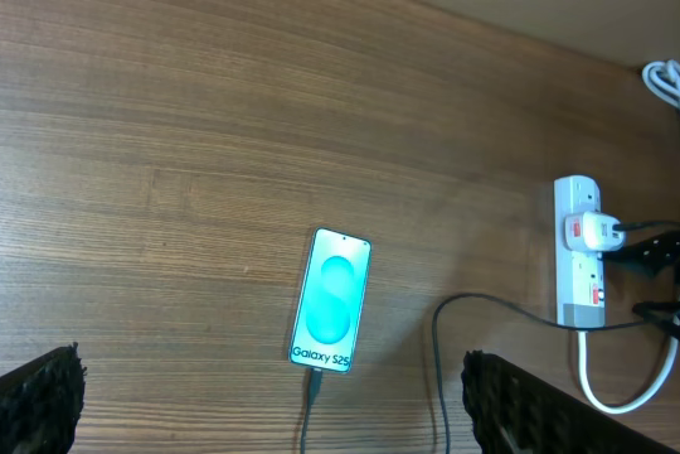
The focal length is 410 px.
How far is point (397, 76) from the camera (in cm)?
51.8
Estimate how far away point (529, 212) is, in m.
0.551
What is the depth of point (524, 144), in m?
0.566
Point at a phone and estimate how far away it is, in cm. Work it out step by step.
Location: (338, 266)
Endpoints: (318, 367), (342, 234)
Span in the image = sqrt((342 - 318)^2 + (367 - 234)^2) = 135 px
True span ≈ 14.3 cm
Distance from the camera = focal length * true span / span in the image = 410 * 14.3 / 135 = 43.4 cm
